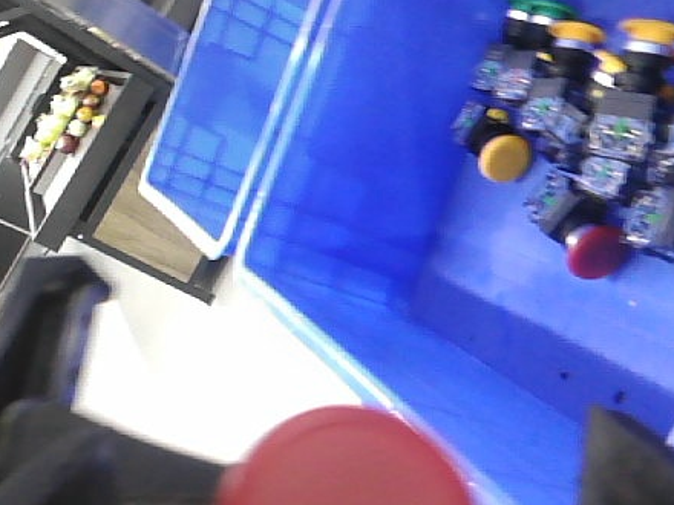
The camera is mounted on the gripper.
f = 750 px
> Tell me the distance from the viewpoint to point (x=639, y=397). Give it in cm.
Around 43.1 cm.
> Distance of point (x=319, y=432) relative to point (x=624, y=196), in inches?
Around 16.1 in.
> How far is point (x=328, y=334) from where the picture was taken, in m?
Around 0.452 m.
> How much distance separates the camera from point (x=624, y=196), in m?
Around 0.463 m.
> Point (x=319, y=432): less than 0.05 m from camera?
No.
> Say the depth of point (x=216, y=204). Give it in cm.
Around 102.8 cm.
